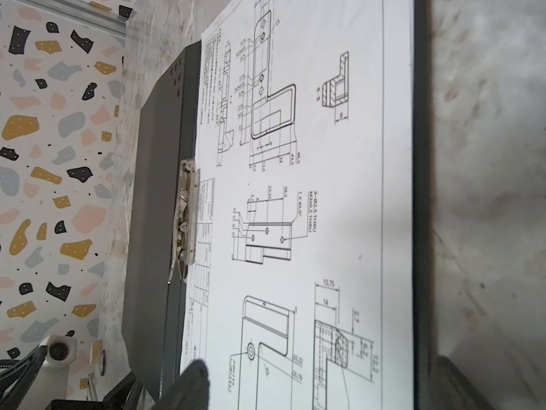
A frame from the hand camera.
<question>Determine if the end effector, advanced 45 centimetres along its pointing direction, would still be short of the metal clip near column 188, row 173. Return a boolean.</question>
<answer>False</answer>
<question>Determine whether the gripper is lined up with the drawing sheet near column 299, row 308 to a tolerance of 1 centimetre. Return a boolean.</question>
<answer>False</answer>
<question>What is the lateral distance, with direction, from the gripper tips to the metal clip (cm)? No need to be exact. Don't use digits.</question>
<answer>Eleven centimetres to the left.</answer>
